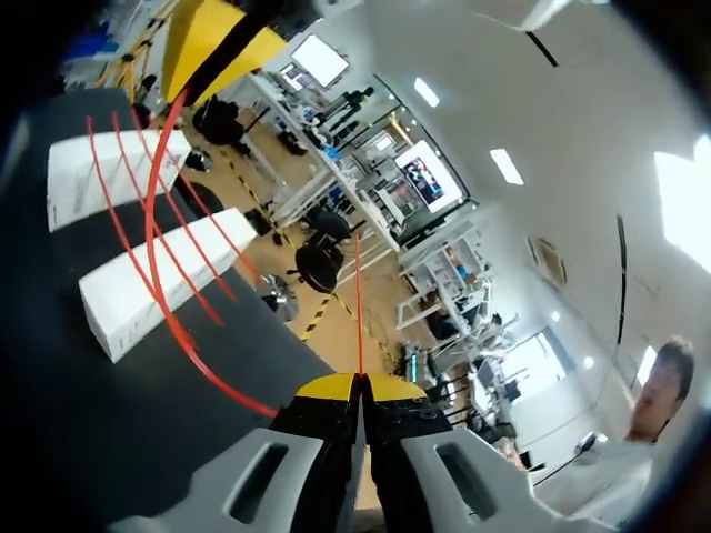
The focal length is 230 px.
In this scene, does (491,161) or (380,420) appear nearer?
(380,420)

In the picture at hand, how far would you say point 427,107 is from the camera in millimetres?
3987

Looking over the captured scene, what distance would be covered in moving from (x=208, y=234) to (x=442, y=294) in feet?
9.39

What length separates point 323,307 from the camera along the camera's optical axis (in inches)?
77.00

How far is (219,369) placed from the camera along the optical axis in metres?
0.28

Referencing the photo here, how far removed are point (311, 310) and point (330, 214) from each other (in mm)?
810

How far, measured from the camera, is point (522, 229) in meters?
3.60

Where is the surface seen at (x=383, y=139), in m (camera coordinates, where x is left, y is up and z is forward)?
(-0.523, 3.093, 4.840)

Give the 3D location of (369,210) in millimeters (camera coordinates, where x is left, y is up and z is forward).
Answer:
(-61, 470, 1754)

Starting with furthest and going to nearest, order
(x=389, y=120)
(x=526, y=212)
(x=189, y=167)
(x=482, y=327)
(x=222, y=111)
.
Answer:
1. (x=389, y=120)
2. (x=526, y=212)
3. (x=482, y=327)
4. (x=189, y=167)
5. (x=222, y=111)

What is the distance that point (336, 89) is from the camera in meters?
4.18

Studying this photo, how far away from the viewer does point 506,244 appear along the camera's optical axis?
164.58 inches

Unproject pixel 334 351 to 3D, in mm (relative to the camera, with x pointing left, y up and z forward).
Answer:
(207, -621, 1751)

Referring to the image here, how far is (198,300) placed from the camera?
0.996 ft

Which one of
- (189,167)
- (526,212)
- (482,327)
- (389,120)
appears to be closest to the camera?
(189,167)

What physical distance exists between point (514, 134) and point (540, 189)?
773 millimetres

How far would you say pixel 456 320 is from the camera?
8.997ft

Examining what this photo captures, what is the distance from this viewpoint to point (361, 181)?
72.40 inches

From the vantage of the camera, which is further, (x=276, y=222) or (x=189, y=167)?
(x=276, y=222)

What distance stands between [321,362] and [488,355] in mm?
2758

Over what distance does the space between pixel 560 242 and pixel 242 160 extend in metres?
4.10

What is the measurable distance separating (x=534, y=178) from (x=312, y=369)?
324.5 cm

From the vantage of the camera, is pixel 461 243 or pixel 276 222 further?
pixel 461 243
